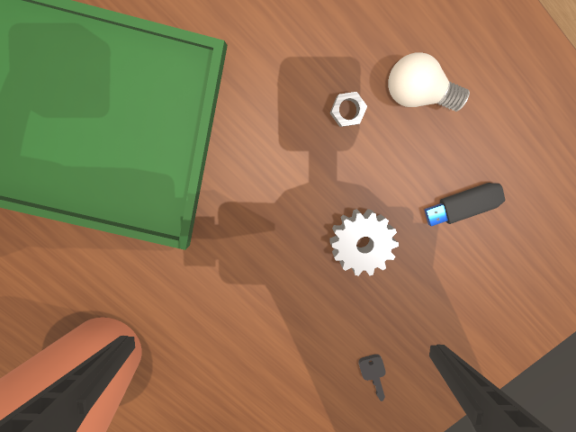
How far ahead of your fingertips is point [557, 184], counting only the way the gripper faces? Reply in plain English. The forward distance from the fingertips along the tool axis to point [557, 184] is 12.6 centimetres.
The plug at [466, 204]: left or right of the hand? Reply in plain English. With respect to the fingers, the plug at [466, 204] is located on the right.
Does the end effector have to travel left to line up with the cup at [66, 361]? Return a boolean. True
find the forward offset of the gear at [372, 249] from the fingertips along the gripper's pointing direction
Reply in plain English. The forward distance from the fingertips along the tool axis to the gear at [372, 249] is 11.2 centimetres.
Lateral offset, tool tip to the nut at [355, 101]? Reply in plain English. Taken left-right from the claw, the nut at [355, 101] is located 4.4 centimetres to the right.
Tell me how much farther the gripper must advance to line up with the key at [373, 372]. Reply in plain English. Measured along the approach axis, the fingertips are short of the key at [373, 372] by 12.0 centimetres.
